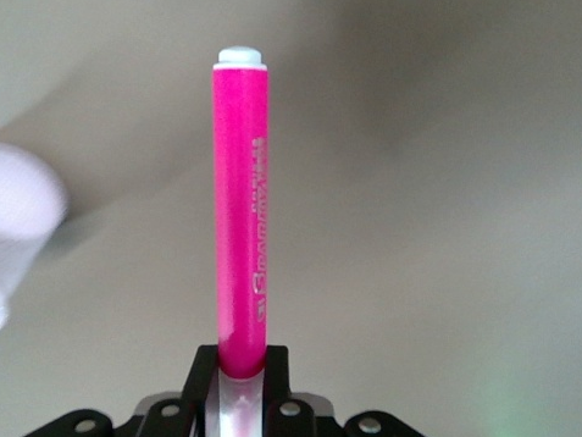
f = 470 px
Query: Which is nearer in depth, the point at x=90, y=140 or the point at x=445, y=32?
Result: point at x=445, y=32
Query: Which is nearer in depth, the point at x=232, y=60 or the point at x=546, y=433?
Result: point at x=232, y=60
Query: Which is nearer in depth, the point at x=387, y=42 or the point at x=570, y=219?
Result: point at x=387, y=42
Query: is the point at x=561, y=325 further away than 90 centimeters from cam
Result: No
